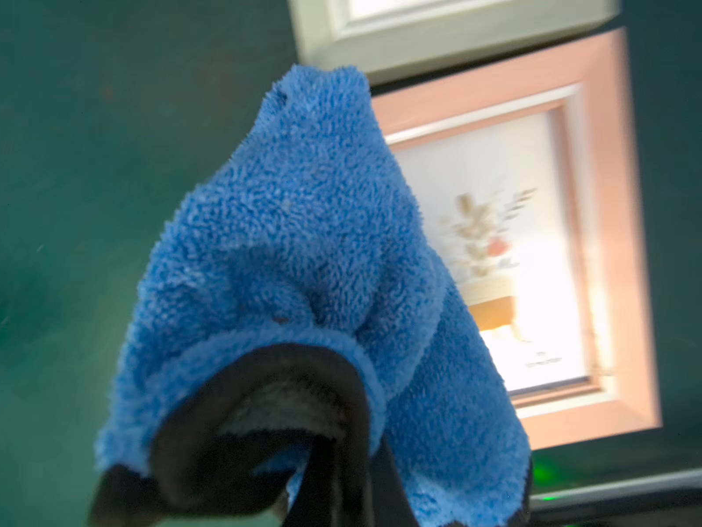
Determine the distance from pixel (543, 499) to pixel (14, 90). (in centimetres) 41.3 cm
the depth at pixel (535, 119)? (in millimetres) 169 mm
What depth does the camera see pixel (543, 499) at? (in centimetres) 20.8 cm
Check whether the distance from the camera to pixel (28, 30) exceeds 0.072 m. yes
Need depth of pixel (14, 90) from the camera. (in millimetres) 162 mm
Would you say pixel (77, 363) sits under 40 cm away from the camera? yes
